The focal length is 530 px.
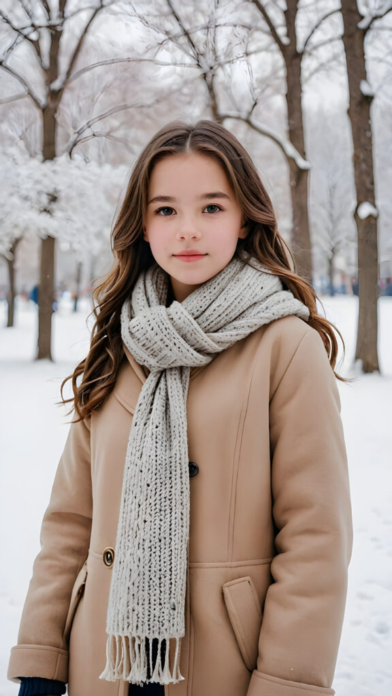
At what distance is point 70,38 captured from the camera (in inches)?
383

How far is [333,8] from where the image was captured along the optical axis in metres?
7.71

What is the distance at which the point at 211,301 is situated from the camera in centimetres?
136

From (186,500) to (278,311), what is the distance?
0.50 metres

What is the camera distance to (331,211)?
71.9 feet

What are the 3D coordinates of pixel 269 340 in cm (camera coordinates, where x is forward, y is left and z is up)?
(128, -18, 2)

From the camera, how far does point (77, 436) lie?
1.51m

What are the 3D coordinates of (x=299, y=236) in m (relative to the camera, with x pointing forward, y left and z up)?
(7.46, -1.46, 1.57)

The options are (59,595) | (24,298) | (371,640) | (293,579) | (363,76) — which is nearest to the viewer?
(293,579)

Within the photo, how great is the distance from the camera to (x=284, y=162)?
18.0m

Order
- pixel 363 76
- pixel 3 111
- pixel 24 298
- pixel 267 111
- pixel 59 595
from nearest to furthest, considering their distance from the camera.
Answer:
pixel 59 595, pixel 363 76, pixel 3 111, pixel 267 111, pixel 24 298

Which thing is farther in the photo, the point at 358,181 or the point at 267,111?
the point at 267,111

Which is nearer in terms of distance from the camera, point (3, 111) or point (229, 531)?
point (229, 531)

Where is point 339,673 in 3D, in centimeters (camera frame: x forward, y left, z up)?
(229, -62, -141)

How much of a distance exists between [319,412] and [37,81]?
9.68 meters

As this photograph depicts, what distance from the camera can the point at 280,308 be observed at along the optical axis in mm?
1314

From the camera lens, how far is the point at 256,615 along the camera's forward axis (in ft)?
3.93

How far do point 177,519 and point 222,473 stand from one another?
15cm

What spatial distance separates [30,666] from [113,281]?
1054mm

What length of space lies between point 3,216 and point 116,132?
2.34 m

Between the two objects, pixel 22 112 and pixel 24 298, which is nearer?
pixel 22 112

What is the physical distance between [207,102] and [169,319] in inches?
245

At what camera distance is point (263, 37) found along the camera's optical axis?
8.25m
